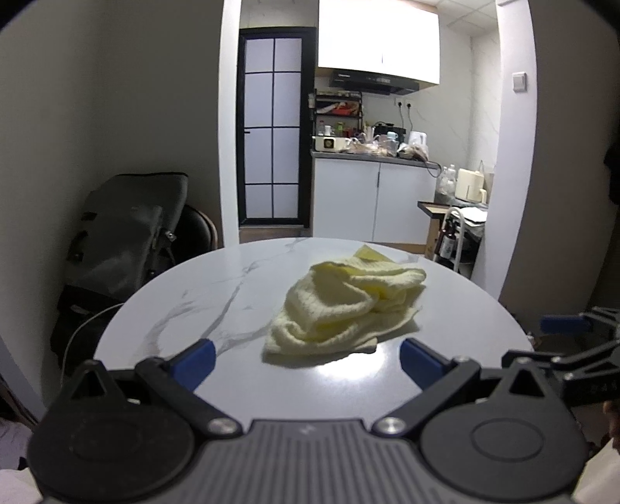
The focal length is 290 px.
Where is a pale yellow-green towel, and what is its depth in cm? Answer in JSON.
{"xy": [349, 301], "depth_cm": 32.2}
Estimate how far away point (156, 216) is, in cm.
69.6
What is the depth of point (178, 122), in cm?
74.9
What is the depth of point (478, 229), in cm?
120.5
